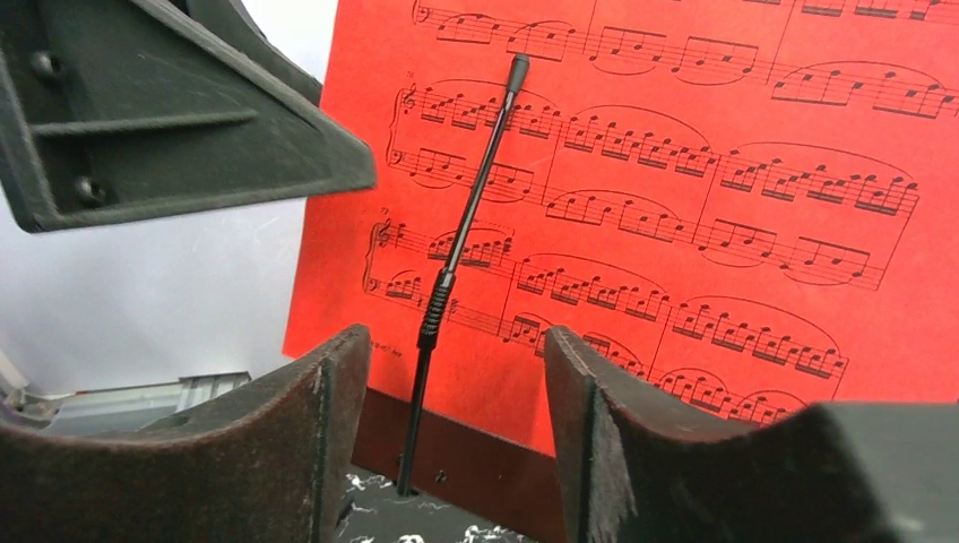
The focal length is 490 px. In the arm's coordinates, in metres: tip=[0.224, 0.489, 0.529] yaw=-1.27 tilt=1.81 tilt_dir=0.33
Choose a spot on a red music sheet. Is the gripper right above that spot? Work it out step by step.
Red music sheet: at (714, 225)
Where the gripper would land: (448, 410)
Error right in the picture ≈ 0.072 m
Error up in the picture ≈ 0.010 m
Picture right, in the arm's axes = (cos(yaw), sin(yaw)) = (cos(-1.27), sin(-1.27)) = (0.296, -0.955)
Picture up, in the arm's axes = (-sin(yaw), cos(yaw)) = (0.955, 0.296)
Move = error right × picture right + error up × picture up = 0.072 × (0.296, -0.955) + 0.010 × (0.955, 0.296) = (0.031, -0.066) m
Goal = tip + move = (0.224, 0.489) + (0.031, -0.066) = (0.255, 0.423) m
Length of the move = √(0.031² + (-0.066)²) = 0.073 m
Lined up (within 0.02 m)? 0.073 ≥ 0.02, so no
